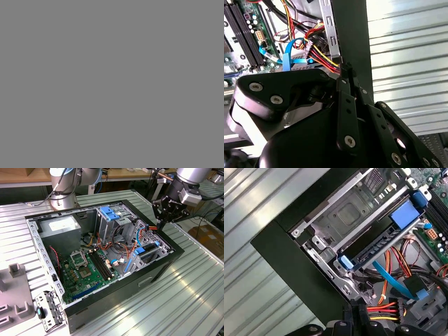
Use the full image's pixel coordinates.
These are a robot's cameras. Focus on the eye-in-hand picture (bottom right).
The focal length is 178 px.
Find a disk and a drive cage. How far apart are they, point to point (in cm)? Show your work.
Disk: at (380, 246), depth ≈ 20.5 cm
Drive cage: at (349, 219), depth ≈ 34.8 cm
Offset across the image ≈ 5.9 cm
Depth offset = 34.8 - 20.5 = 14.3 cm
Distance = sqrt(offset across the image^2 + depth offset^2) = sqrt(5.9^2 + 14.3^2) = 15.5 cm
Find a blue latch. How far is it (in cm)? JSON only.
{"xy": [420, 199], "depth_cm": 18.9}
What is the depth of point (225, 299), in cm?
36.0
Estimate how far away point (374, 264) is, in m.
0.246
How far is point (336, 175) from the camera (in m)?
0.176
